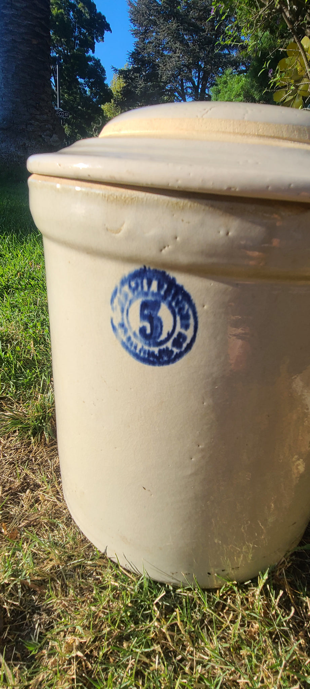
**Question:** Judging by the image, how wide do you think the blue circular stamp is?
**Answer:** 8.4 cm

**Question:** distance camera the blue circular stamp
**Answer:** 42.0 cm

